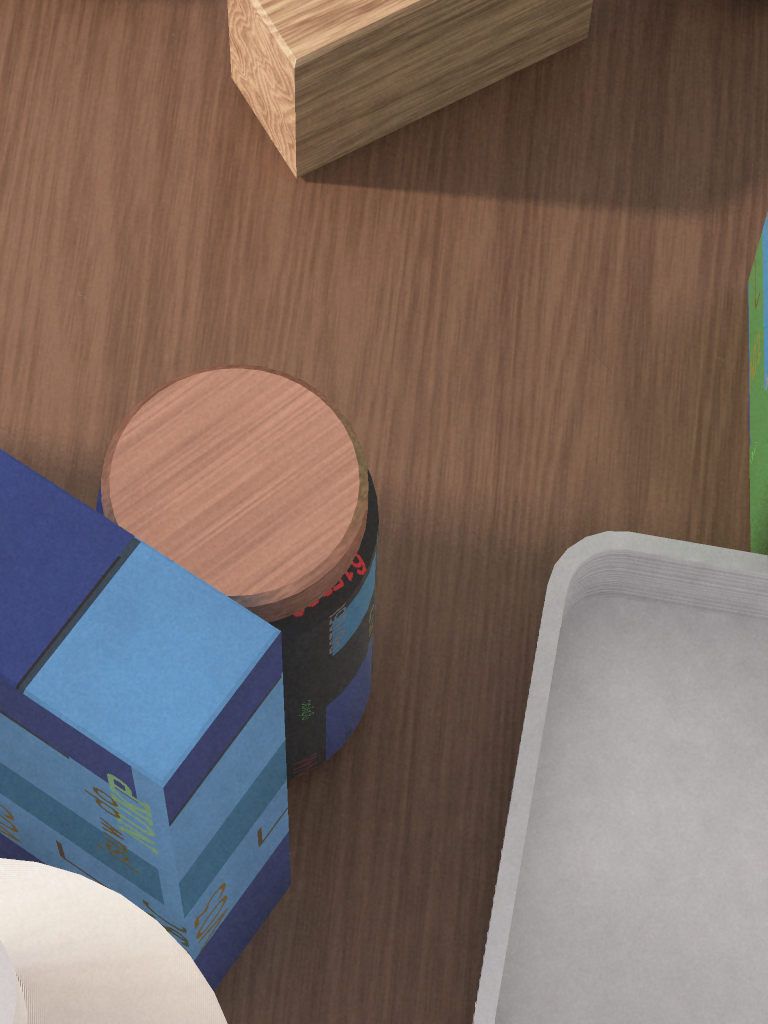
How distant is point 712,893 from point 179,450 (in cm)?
18.7

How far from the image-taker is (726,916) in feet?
2.36

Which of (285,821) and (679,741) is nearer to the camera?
(285,821)

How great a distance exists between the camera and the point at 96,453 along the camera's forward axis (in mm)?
770

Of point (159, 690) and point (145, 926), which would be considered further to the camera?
point (159, 690)

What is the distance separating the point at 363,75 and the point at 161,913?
0.808ft

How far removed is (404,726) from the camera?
0.74 metres

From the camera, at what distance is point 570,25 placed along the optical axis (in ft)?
2.66

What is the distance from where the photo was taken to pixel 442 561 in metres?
0.76

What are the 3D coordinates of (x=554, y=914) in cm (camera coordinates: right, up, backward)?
(4.2, -9.9, -71.8)

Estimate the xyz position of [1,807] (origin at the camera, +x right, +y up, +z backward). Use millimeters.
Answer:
(-86, -67, -657)

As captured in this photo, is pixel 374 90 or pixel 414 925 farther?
pixel 374 90

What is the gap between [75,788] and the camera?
596 mm

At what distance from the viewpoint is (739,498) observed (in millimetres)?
768

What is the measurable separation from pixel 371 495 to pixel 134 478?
5.5 cm

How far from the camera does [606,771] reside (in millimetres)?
734

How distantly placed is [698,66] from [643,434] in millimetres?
117
